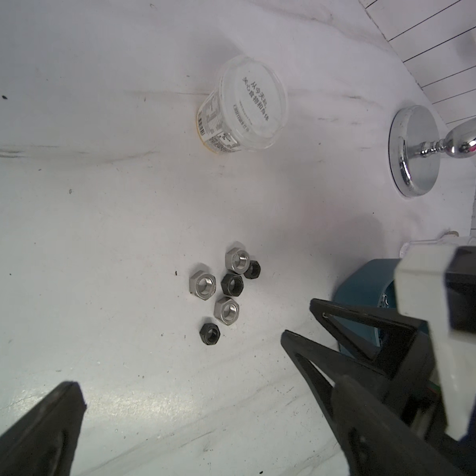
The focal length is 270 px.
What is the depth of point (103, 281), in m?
0.219
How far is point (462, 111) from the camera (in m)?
0.532
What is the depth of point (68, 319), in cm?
20.7
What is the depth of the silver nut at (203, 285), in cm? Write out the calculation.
Actual size ≈ 2.9 cm
Edges: (190, 278), (215, 291)
Size in the image = √((215 - 190)² + (291 - 278)²) = 28 px
Distance = focal length · actual size / size in the image = 270 · 2.9 / 28 = 28.0 cm
